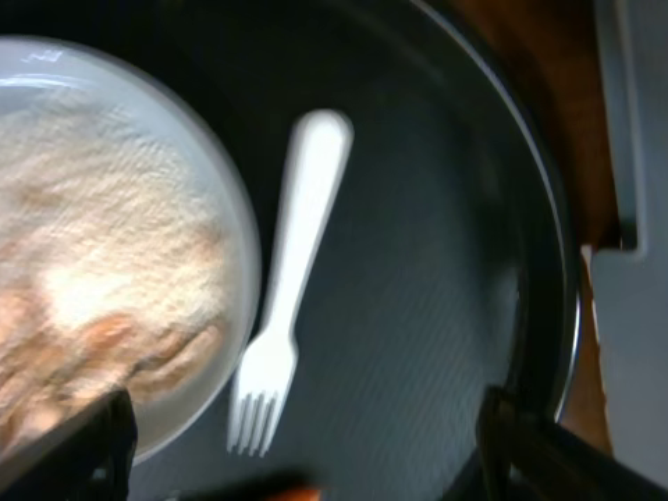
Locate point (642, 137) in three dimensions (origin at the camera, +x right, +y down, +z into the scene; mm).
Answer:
(136, -50, 206)

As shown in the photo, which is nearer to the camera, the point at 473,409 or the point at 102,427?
the point at 102,427

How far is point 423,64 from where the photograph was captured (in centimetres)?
22.2

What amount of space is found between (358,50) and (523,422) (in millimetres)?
187

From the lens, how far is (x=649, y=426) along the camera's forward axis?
0.235m

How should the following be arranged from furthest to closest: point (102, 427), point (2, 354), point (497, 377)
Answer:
1. point (497, 377)
2. point (2, 354)
3. point (102, 427)

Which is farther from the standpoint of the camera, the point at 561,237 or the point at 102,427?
the point at 561,237

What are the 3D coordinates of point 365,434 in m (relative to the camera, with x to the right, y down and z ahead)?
(0.017, 0.099, 0.243)

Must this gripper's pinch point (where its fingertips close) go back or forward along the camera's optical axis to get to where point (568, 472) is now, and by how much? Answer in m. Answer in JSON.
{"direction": "back", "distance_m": 0.030}

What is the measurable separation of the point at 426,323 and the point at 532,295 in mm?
58

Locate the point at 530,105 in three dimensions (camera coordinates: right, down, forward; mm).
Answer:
(99, -74, 233)

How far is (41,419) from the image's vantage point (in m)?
0.202

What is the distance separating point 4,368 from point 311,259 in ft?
0.494

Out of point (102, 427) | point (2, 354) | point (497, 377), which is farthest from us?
point (497, 377)

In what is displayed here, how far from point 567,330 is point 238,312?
0.553 feet

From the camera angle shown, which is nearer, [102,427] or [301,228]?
[102,427]

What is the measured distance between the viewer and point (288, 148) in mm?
216

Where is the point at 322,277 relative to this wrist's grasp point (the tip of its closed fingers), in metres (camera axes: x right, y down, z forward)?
(0.000, -0.020, 0.133)

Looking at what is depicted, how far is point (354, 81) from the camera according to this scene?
0.218m

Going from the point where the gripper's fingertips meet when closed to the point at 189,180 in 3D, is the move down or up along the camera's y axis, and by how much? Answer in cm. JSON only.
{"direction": "up", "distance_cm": 6.6}

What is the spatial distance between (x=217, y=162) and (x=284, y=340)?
9.4 centimetres

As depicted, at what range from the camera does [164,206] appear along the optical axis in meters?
0.199

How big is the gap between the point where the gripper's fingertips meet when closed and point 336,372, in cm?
14.4

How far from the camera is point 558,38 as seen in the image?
0.762ft

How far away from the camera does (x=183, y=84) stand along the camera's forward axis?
8.03 inches

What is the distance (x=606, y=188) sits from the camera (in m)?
0.243
